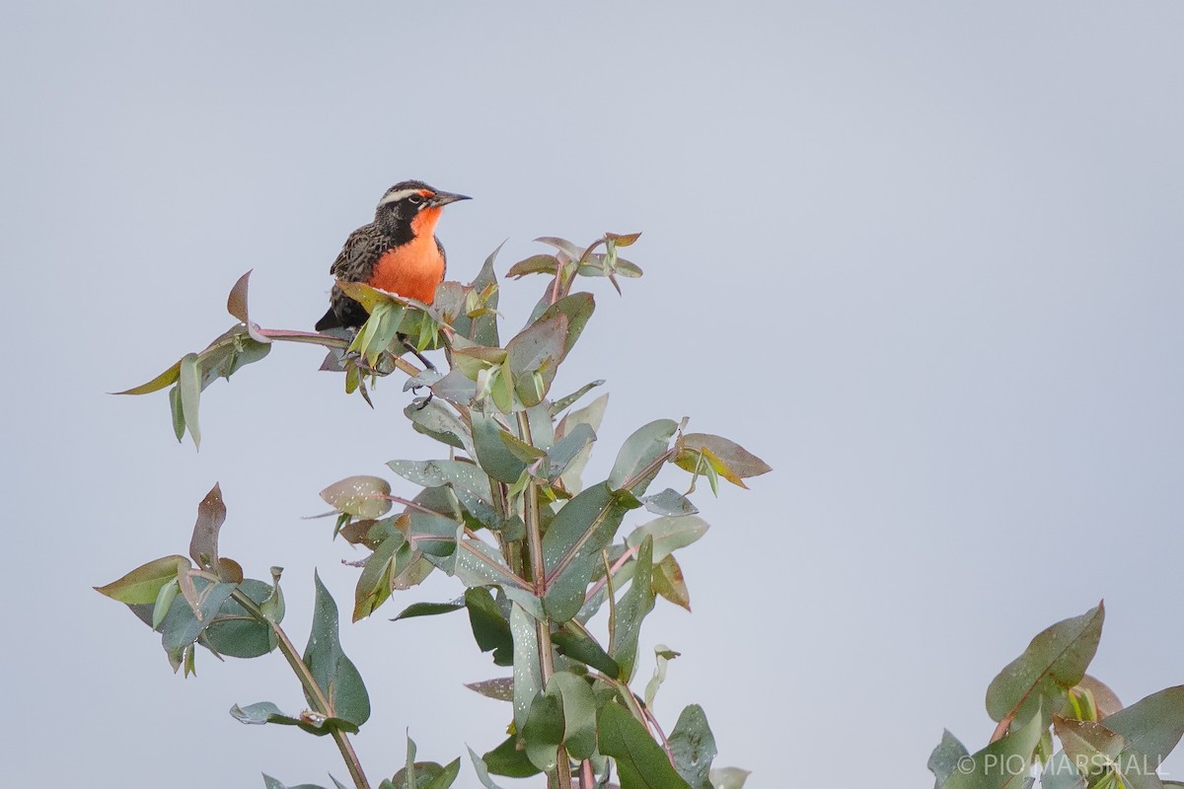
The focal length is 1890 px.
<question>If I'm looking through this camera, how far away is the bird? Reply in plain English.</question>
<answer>The depth at the bird is 4.1 feet.</answer>
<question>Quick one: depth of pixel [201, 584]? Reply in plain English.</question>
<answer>Pixel [201, 584] lies at roughly 2.6 feet from the camera.</answer>
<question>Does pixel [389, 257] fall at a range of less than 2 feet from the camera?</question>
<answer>no</answer>
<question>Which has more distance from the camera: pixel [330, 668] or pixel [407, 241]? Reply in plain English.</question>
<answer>Seen from the camera, of pixel [407, 241] and pixel [330, 668] the further one is pixel [407, 241].</answer>
